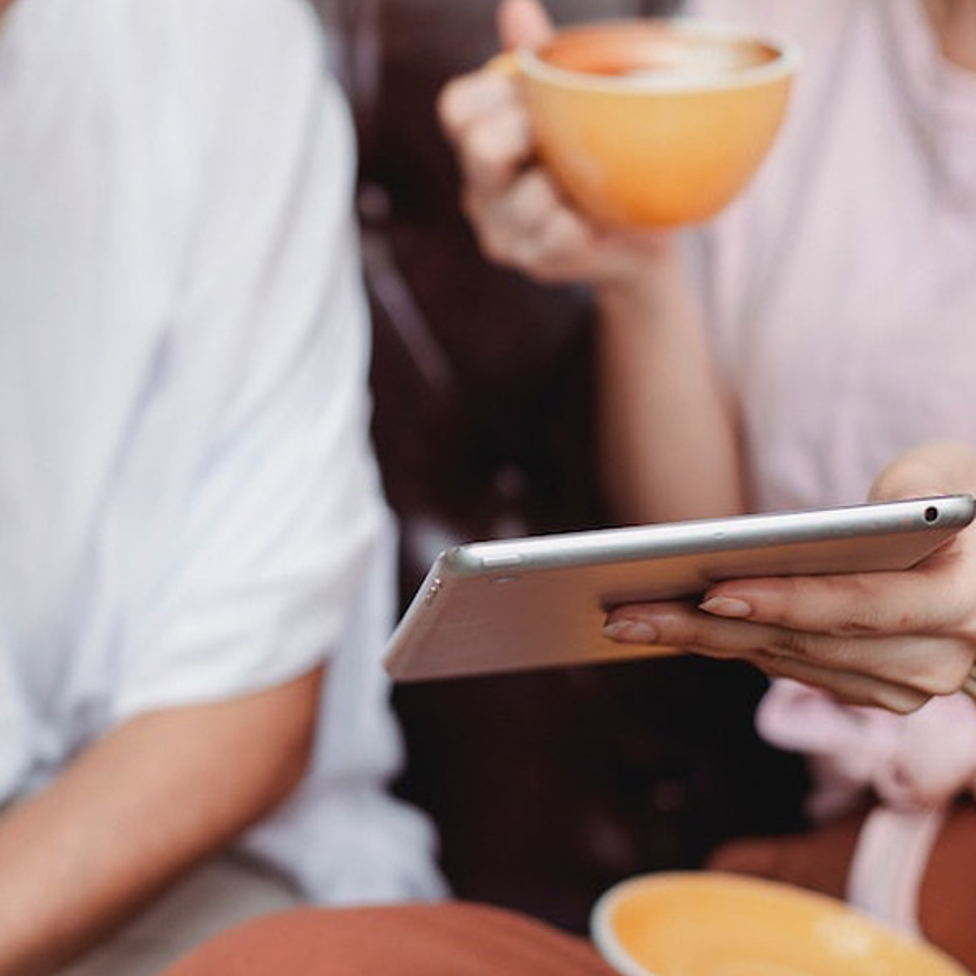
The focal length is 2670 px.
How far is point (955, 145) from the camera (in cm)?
109.6
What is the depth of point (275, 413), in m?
1.11
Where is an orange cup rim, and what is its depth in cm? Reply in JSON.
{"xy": [662, 83], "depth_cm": 98.2}
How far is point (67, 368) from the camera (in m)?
1.11
